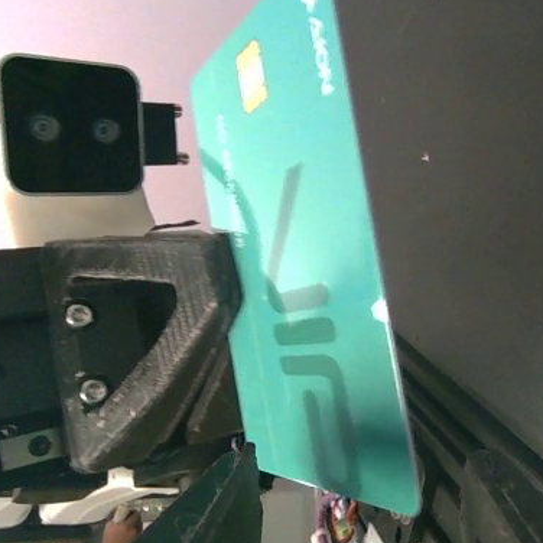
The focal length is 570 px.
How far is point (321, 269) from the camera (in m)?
0.092
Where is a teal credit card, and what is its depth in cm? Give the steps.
Pixel: (314, 353)
Edge pixels: (253, 10), (338, 492)
Apparent span = sqrt((338 - 253)**2 + (492 - 10)**2) = 489 px
True span ~ 8.5 cm
Depth = focal length * true span / apparent span = 570 * 8.5 / 489 = 9.9 cm
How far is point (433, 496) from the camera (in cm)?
31.8
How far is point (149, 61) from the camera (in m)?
0.565
